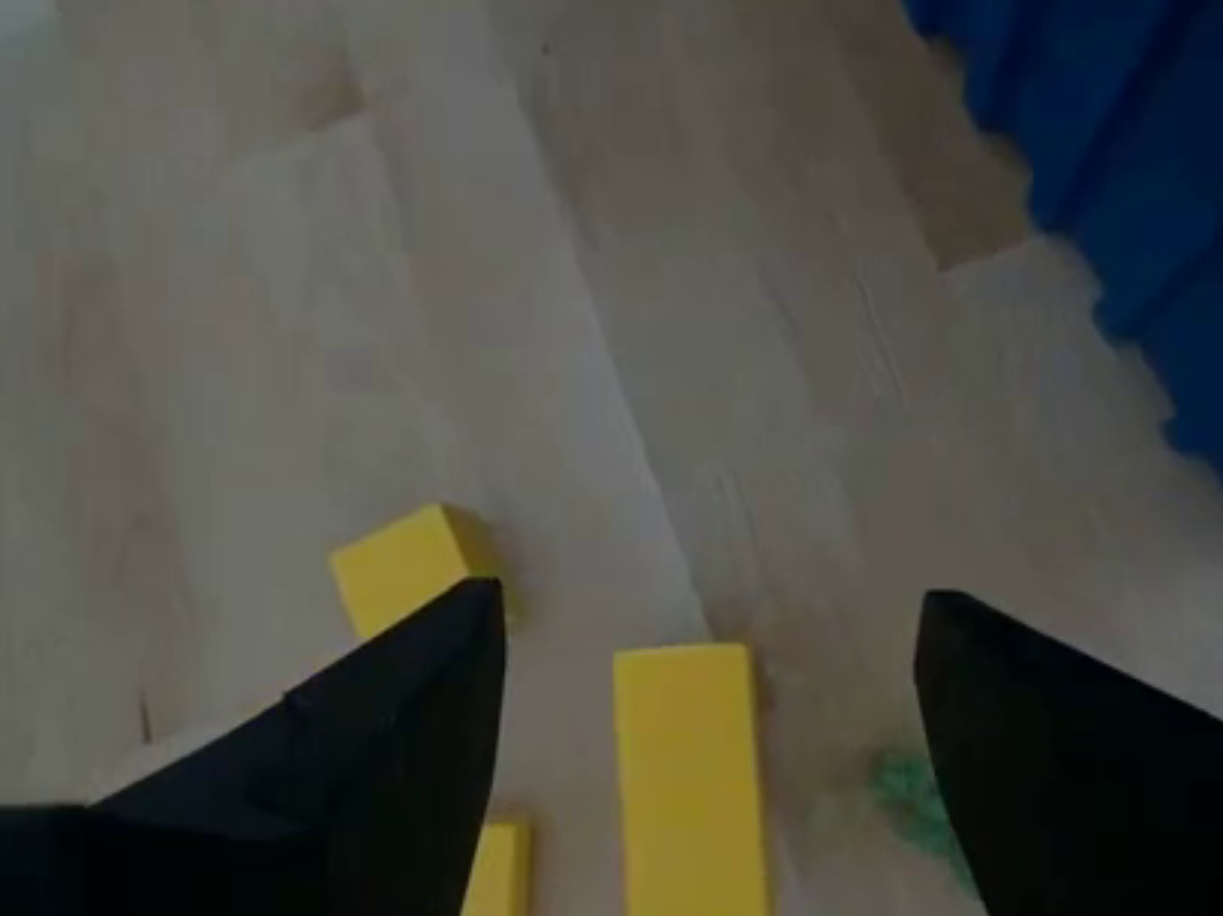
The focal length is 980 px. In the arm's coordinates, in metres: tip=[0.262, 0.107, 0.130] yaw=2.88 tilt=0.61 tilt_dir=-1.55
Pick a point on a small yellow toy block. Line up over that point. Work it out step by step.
Small yellow toy block: at (428, 548)
Going straight down, the gripper lands at: (768, 655)
Error right in the image ≈ -0.075 m
Error up in the image ≈ 0.022 m
Image right, in the arm's axes = (cos(yaw), sin(yaw)) = (cos(2.88), sin(2.88)) = (-0.966, 0.259)
Image up, in the arm's axes = (-sin(yaw), cos(yaw)) = (-0.259, -0.966)
Move = error right · image right + error up · image up = -0.075 · (-0.966, 0.259) + 0.022 · (-0.259, -0.966) = (0.067, -0.041) m
Target = tip + move = (0.262, 0.107) + (0.067, -0.041) = (0.329, 0.066) m
Length of the move = √(0.067² + (-0.041)²) = 0.079 m
Lined up already (within 0.02 m)? 0.079 ≥ 0.02, so no
